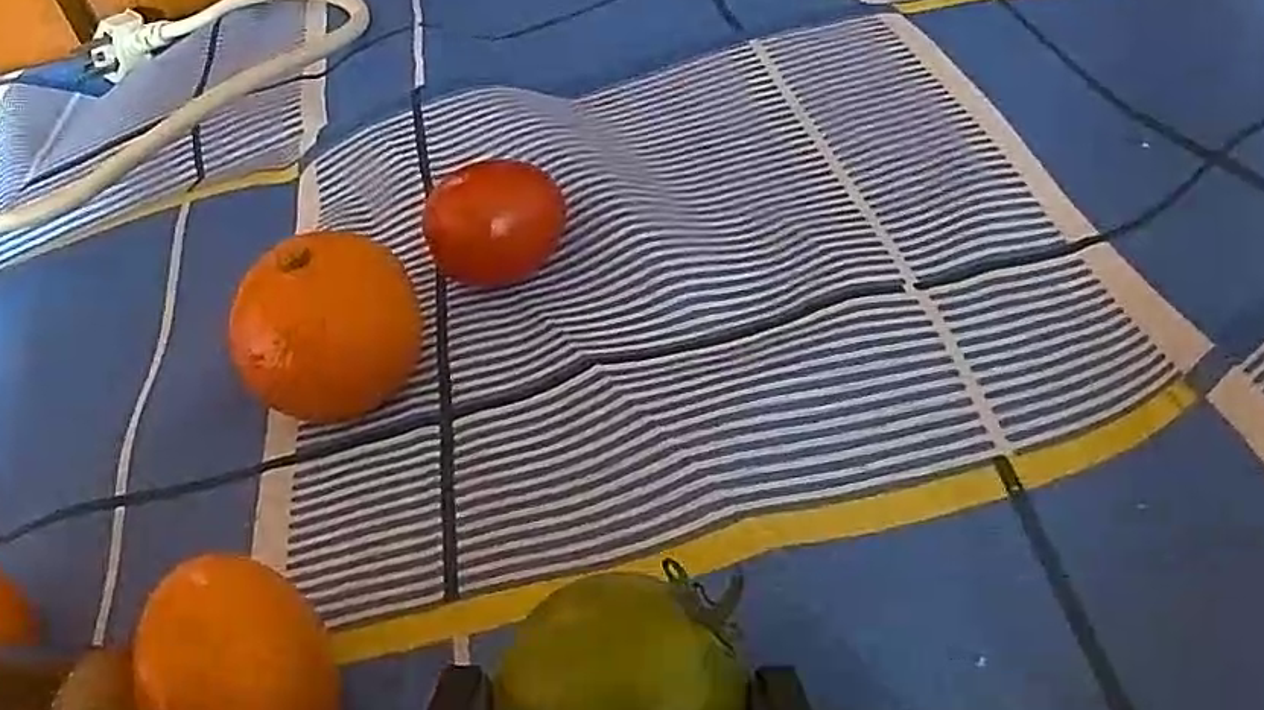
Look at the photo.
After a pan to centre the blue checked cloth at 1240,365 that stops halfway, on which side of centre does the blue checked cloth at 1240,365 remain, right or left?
Right

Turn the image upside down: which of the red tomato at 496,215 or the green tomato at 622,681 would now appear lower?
The red tomato

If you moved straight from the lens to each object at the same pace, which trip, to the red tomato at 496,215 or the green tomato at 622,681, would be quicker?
The green tomato

